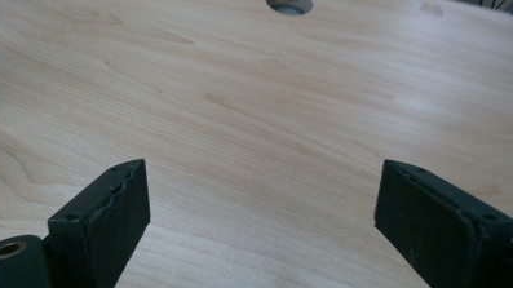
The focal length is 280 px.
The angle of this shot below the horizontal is 56 deg.
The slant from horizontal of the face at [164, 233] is 0 deg.
